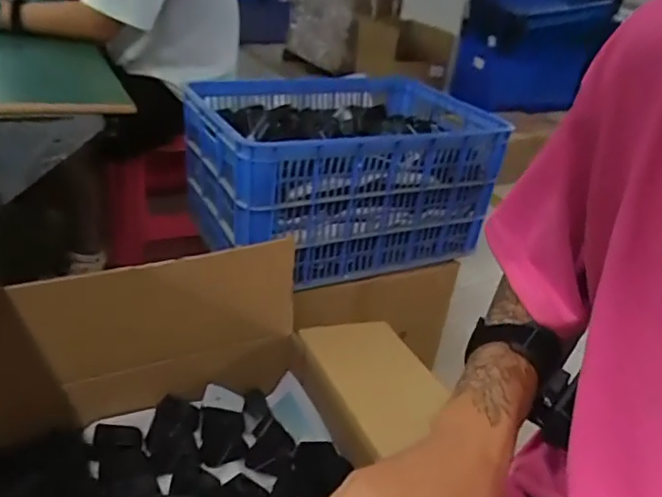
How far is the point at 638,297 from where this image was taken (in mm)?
269

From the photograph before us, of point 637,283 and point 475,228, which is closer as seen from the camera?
point 637,283

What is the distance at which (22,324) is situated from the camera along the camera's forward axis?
711 mm

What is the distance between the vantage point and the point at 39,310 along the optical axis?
28.03 inches

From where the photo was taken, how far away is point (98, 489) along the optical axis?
2.420ft

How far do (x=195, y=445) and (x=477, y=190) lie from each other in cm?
72.1

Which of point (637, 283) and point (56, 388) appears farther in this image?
point (56, 388)

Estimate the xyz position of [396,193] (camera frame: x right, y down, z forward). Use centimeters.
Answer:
(12.5, -10.5, 102.7)

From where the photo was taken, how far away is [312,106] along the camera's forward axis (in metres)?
1.222

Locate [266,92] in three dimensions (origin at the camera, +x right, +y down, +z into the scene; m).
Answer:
(-0.146, -0.350, 1.216)

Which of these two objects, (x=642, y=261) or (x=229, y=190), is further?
(x=229, y=190)

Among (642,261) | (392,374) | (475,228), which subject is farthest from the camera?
(475,228)

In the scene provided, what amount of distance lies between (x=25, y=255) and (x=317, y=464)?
3.819 feet

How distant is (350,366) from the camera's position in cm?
101.3

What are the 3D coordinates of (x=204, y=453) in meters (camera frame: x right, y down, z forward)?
(-0.189, 0.306, 0.812)

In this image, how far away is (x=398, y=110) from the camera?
1.280 m

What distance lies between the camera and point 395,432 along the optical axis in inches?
42.97

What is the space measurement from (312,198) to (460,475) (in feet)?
2.244

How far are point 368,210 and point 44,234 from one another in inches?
41.09

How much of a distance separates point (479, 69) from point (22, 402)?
2.481m

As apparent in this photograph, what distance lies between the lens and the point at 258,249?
0.815 metres

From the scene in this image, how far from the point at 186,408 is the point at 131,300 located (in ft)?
0.688

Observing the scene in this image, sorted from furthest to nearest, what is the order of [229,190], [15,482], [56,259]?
[56,259], [229,190], [15,482]
